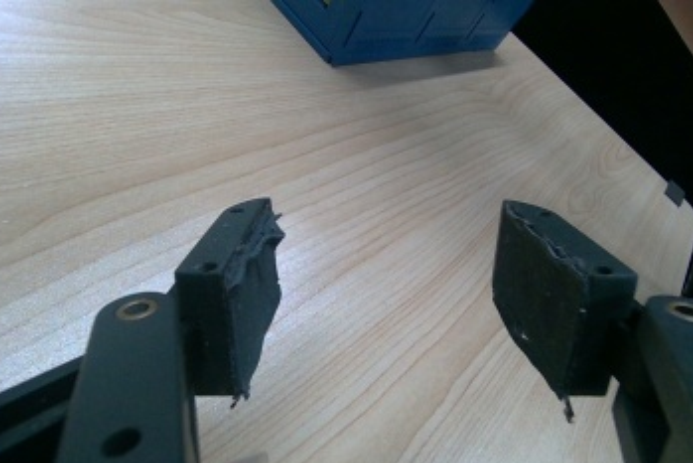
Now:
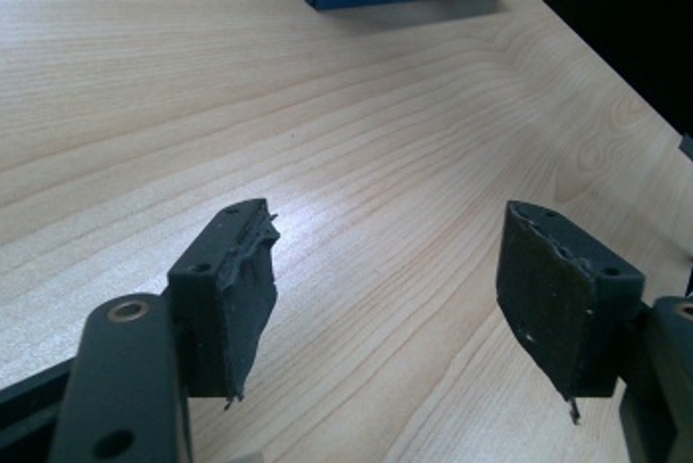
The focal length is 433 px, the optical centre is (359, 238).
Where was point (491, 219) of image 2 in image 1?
[487, 257]
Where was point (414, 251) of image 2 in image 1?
[417, 285]
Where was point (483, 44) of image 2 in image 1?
[481, 96]
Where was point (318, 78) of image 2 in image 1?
[333, 128]
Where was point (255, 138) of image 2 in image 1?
[278, 181]
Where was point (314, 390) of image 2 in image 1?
[329, 408]
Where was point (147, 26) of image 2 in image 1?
[187, 82]
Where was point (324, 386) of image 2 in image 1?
[338, 405]
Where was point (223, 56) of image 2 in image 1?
[250, 108]
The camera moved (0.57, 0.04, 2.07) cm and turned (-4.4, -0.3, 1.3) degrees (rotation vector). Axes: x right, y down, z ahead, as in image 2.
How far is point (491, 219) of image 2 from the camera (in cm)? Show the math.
Same point in image 1: (487, 257)
Lens distortion: small
Without the rotation = (487, 257) rotated by (4.4, 0.3, -1.3) degrees = (489, 221)
Disparity in x = 489 - 491 = -2 px, too small to triangulate
Depth ≈ 22.5 cm
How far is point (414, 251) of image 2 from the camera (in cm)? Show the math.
Same point in image 1: (417, 285)
Lens distortion: small
Without the rotation = (417, 285) rotated by (4.4, 0.3, -1.3) degrees = (420, 250)
Disparity in x = 420 - 414 = 6 px, too small to triangulate
Depth ≈ 18.8 cm
